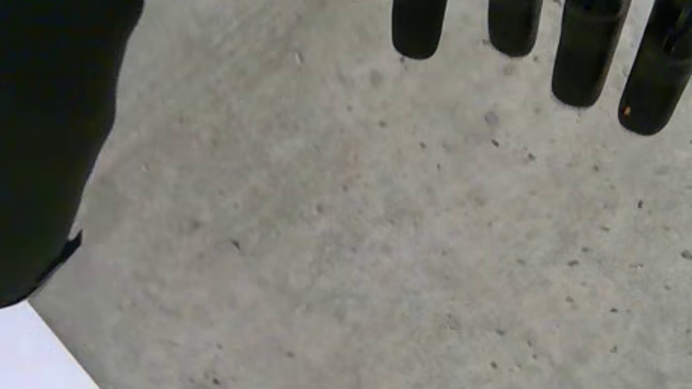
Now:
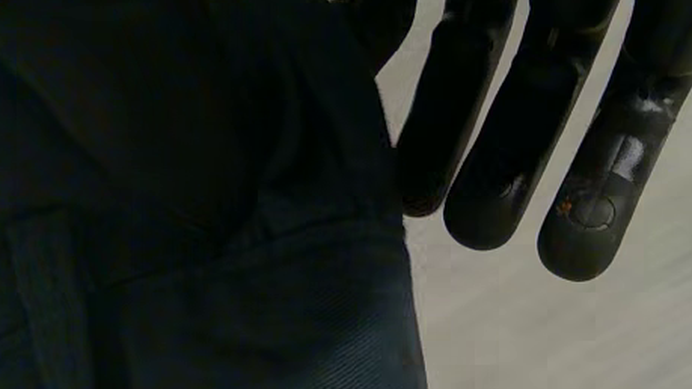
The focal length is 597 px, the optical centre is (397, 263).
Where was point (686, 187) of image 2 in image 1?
[573, 155]
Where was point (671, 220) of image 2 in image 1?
[565, 191]
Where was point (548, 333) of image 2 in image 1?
[461, 335]
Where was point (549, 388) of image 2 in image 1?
out of view
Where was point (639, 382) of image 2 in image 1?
[567, 368]
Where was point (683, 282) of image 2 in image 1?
[589, 253]
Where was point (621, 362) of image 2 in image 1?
[544, 351]
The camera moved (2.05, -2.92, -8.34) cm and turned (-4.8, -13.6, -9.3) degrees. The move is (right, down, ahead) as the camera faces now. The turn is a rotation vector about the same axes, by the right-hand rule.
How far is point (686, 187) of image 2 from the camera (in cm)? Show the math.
Same point in image 1: (573, 155)
Lens distortion: small
Corrected for the turn = (573, 155) rotated by (4.8, 13.6, 9.3) degrees = (769, 134)
Parallax in x = 769 - 686 = 83 px
Pixels from centre = 769 - 397 = 372 px
Depth = (focal length · move right - pixels from centre · move ahead) / parallax = (597 · 2.05 - 372 · (-8.34)) / 83 = (1223.85 - (-3102.48)) / 83 = 4326.33 / 83 = 52.1 cm
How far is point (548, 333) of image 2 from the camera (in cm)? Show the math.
Same point in image 1: (461, 335)
Lens distortion: small
Corrected for the turn = (461, 335) rotated by (4.8, 13.6, 9.3) degrees = (600, 309)
Parallax in x = 600 - 548 = 52 px
Pixels from centre = 600 - 397 = 203 px
Depth = (focal length · move right - pixels from centre · move ahead) / parallax = (597 · 2.05 - 203 · (-8.34)) / 52 = (1223.85 - (-1693.02)) / 52 = 2916.87 / 52 = 56.1 cm
